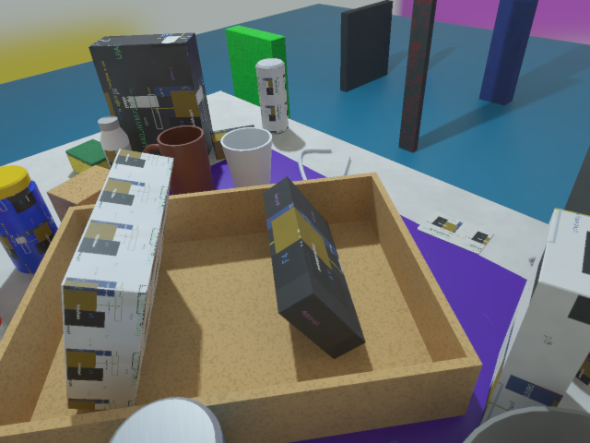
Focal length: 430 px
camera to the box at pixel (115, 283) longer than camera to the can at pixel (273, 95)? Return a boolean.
false
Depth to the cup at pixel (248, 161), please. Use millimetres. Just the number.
617
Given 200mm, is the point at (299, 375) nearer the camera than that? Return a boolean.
false
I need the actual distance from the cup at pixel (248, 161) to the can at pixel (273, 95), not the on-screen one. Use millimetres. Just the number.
237
